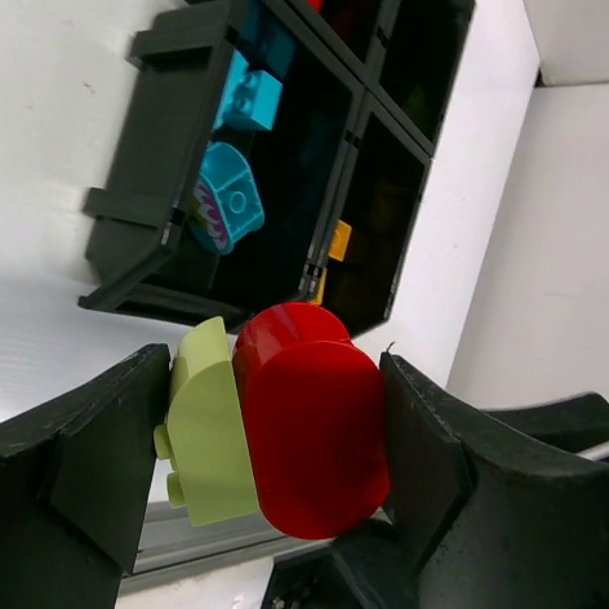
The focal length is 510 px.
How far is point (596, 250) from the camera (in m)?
0.752
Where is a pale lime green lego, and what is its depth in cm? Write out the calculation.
Pixel: (203, 440)
Opposite edges: (181, 342), (215, 521)
Span in the image = √((215 − 181)² + (521 − 342)²) = 182 px
True span ≈ 5.0 cm
Depth = focal length × true span / span in the image = 510 × 5.0 / 182 = 14.0 cm
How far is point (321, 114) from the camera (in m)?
0.328
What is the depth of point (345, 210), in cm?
45.2
